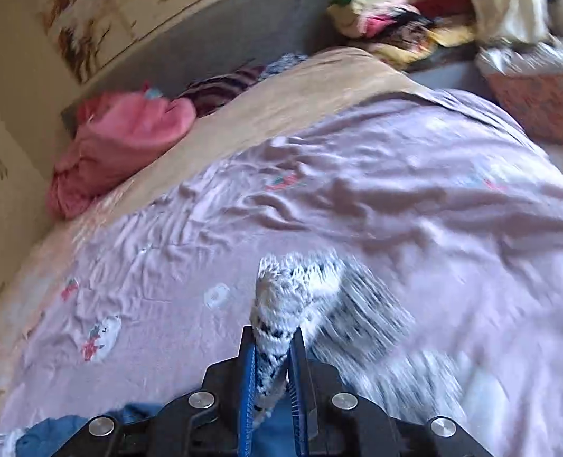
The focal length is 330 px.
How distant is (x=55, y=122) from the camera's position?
2.219m

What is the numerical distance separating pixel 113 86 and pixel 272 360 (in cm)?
251.4

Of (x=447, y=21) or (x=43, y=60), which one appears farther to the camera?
(x=43, y=60)

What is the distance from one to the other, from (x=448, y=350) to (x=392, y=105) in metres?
0.476

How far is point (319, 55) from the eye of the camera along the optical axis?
1559 mm

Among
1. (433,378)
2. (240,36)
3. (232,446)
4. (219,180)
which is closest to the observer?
(232,446)

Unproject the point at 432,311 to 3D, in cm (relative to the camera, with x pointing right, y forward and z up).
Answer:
(12.5, 23.9, -6.5)

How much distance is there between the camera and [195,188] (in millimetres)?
691

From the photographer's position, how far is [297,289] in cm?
10.7

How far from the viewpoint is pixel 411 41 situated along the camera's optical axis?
4.054 feet

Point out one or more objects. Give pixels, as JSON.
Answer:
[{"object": "lace hem", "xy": [279, 301]}]

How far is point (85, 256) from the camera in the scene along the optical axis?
2.486ft

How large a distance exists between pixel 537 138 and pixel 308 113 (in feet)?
3.167

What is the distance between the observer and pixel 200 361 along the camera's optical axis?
0.315 metres

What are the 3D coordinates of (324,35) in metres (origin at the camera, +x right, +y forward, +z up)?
(0.272, 1.745, 1.206)

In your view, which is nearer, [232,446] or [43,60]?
[232,446]

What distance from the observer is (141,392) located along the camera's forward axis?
1.020 ft

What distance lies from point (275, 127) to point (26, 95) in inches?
106.66
